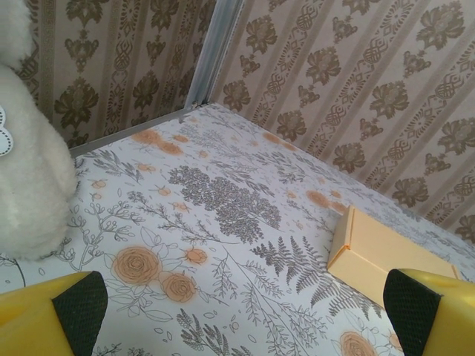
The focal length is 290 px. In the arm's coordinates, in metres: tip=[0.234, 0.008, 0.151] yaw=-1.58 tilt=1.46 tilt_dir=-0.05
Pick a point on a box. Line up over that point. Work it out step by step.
Box: at (367, 248)
Going straight down, the gripper lands: below the picture
Gap right in the picture ≈ 0.194 m
Gap up in the picture ≈ 0.173 m
Picture right, in the arm's axes = (cos(yaw), sin(yaw)) = (cos(-1.58), sin(-1.58)) = (-0.009, -1.000)
Picture up, in the arm's axes = (-sin(yaw), cos(yaw)) = (1.000, -0.009)
Move = gap right × picture right + gap up × picture up = 0.194 × (-0.009, -1.000) + 0.173 × (1.000, -0.009) = (0.171, -0.196) m
Goal = tip + move = (0.234, 0.008) + (0.171, -0.196) = (0.405, -0.188) m
Length of the move = √(0.171² + (-0.196)²) = 0.260 m
Lined up before the move (within 0.02 m)? 0.260 ≥ 0.02, so no
